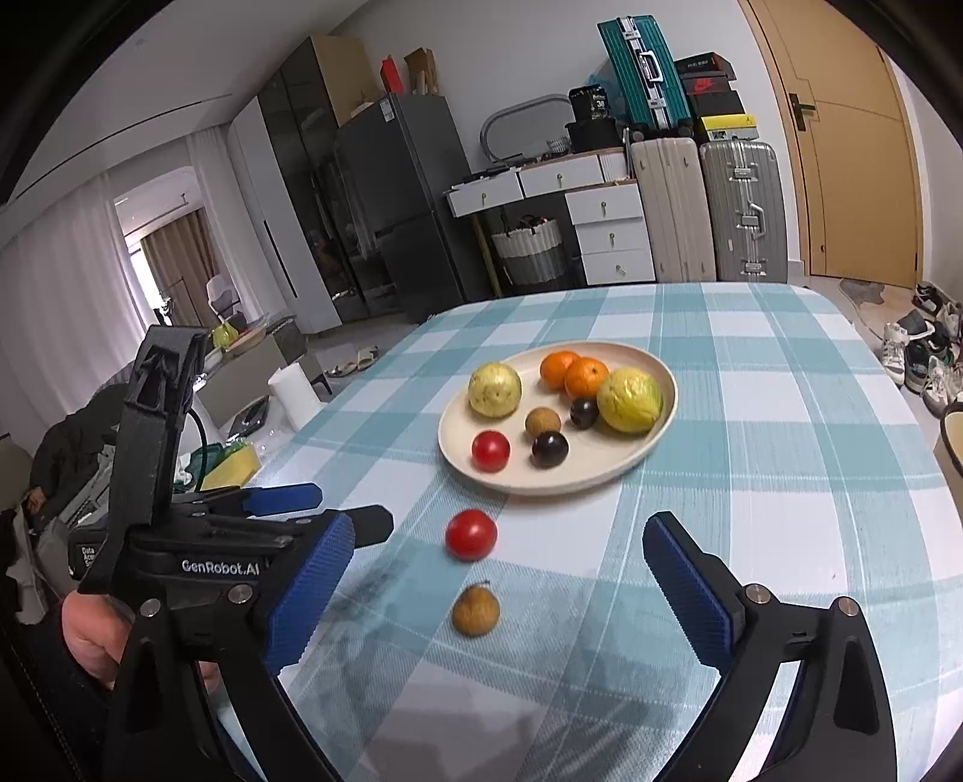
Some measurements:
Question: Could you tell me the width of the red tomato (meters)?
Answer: 0.034 metres

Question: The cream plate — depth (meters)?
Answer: 0.233 metres

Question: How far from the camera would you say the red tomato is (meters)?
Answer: 0.225 metres

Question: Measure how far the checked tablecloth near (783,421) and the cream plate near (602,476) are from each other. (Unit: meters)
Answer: 0.167 metres

